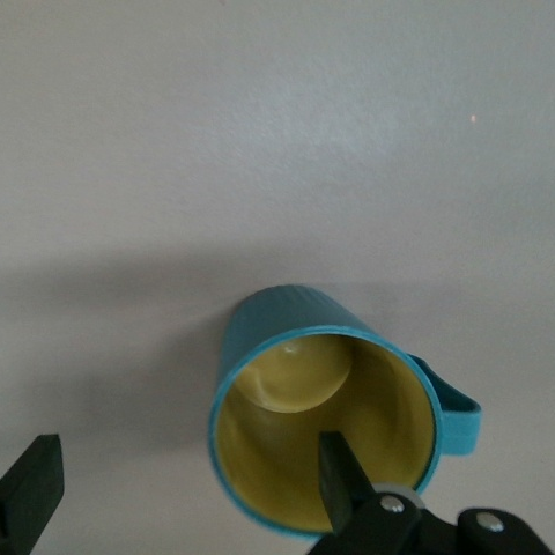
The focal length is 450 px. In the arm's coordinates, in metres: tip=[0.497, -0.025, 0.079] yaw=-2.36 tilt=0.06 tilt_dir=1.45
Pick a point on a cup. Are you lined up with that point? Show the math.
Cup: at (305, 370)
Spot straight below the gripper: (205, 369)
Offset right in the image ≈ 0.053 m
Offset up in the image ≈ -0.001 m
Image right, in the arm's axes = (cos(yaw), sin(yaw)) = (cos(-2.36), sin(-2.36)) = (-0.710, -0.704)
Image up, in the arm's axes = (-sin(yaw), cos(yaw)) = (0.704, -0.710)
Move = offset right × image right + offset up × image up = 0.053 × (-0.710, -0.704) + (-0.001) × (0.704, -0.710) = (-0.038, -0.037) m
Goal = tip + move = (0.497, -0.025) + (-0.038, -0.037) = (0.459, -0.062) m
Distance to move = √((-0.038)² + (-0.037)²) = 0.053 m
Lined up (within 0.02 m)? 0.053 ≥ 0.02, so no
